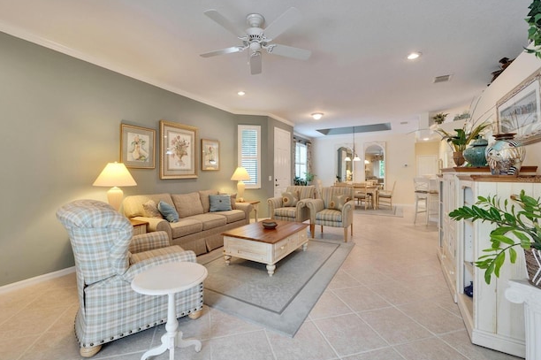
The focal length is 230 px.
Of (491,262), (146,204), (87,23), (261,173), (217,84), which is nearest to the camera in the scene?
(491,262)

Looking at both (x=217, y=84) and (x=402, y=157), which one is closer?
(x=217, y=84)

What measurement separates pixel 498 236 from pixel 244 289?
2.14 m

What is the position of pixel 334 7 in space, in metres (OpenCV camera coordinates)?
(0.61, -1.66, 2.19)

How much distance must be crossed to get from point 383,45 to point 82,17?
3425 mm

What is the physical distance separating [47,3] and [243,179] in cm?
384

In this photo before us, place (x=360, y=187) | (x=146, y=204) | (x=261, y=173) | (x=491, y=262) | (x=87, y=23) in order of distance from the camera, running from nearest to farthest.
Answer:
(x=491, y=262), (x=87, y=23), (x=146, y=204), (x=261, y=173), (x=360, y=187)

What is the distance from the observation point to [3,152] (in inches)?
94.5

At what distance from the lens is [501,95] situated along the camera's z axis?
293cm

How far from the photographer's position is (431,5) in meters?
2.19

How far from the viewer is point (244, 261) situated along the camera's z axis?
327cm

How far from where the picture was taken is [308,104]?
5353 millimetres

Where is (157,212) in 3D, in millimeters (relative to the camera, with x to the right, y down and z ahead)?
(-1722, 498, 3396)

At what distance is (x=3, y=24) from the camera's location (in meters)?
2.36

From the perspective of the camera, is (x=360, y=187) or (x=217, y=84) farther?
(x=360, y=187)

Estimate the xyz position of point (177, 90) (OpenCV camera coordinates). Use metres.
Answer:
(-1.79, -1.71, 4.27)

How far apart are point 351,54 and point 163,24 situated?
235 cm

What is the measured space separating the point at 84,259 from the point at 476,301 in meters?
2.90

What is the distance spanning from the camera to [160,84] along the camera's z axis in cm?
397

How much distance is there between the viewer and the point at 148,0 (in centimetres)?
207

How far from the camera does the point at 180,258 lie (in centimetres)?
192

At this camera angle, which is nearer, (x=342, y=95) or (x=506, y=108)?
(x=506, y=108)

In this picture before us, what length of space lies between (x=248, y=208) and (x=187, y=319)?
2.77 m
